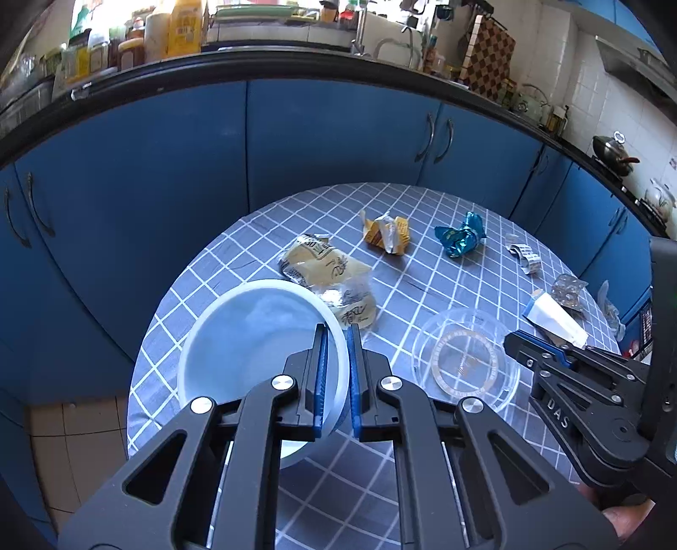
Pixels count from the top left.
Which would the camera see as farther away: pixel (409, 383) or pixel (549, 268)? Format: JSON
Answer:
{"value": "pixel (549, 268)"}
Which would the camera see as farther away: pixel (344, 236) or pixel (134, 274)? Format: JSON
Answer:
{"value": "pixel (134, 274)"}
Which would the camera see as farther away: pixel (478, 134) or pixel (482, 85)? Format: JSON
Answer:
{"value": "pixel (482, 85)"}
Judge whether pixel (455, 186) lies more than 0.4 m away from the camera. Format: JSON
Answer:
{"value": true}
